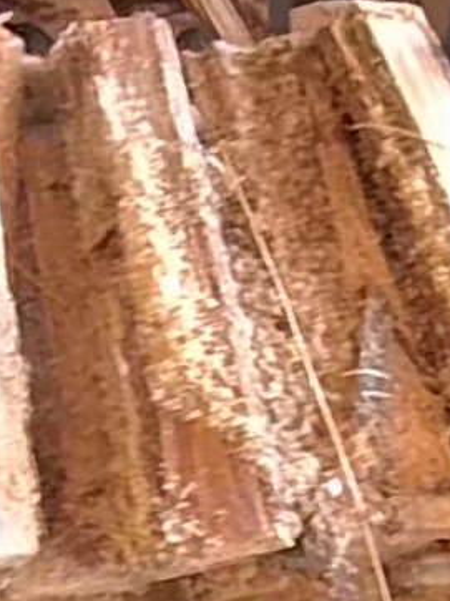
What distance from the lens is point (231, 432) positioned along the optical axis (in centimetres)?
53.7

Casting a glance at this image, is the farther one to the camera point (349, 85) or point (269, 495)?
point (349, 85)

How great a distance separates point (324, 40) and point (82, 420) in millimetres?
420

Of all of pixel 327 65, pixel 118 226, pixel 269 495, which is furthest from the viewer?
pixel 327 65

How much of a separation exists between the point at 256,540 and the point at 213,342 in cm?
13.4

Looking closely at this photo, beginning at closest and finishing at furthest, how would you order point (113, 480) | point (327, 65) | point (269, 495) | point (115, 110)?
1. point (269, 495)
2. point (113, 480)
3. point (115, 110)
4. point (327, 65)

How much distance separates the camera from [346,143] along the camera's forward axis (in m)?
0.765

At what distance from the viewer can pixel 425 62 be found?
0.799m

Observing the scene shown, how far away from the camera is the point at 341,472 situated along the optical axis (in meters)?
0.548

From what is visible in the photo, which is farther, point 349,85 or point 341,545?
point 349,85

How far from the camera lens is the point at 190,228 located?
25.87 inches

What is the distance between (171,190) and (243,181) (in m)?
0.069

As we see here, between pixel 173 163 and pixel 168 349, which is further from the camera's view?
pixel 173 163

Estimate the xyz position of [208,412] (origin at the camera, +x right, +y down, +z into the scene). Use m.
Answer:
(-0.009, 0.063, 0.546)

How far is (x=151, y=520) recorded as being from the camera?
0.509m

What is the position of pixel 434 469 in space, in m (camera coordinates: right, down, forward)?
(0.122, 0.098, 0.554)

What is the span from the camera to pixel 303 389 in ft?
1.921

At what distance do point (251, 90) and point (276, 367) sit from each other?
30.3cm

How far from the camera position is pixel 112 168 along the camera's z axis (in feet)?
2.319

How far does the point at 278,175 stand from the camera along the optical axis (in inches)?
29.01

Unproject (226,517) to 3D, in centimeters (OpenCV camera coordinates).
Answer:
(0.1, 11.3, 50.1)

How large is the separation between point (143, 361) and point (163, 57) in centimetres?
31.7

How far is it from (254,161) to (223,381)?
24.1cm
